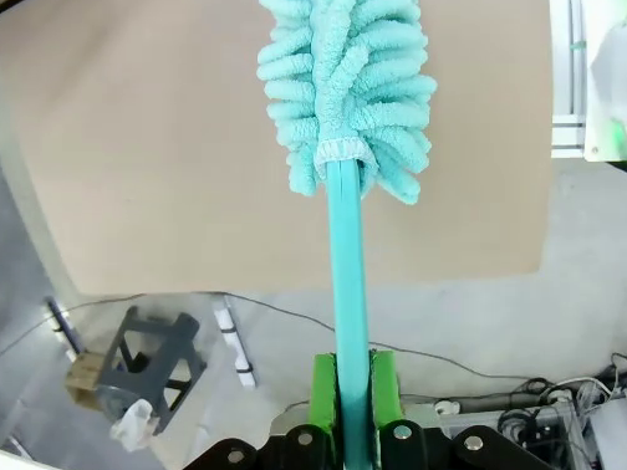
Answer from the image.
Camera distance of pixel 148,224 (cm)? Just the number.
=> 50.3
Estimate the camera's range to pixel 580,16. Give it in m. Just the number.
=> 0.437
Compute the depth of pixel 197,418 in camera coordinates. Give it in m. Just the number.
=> 2.108
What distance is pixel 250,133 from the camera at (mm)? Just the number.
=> 434
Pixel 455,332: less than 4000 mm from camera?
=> Yes.
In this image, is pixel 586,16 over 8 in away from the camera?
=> Yes.
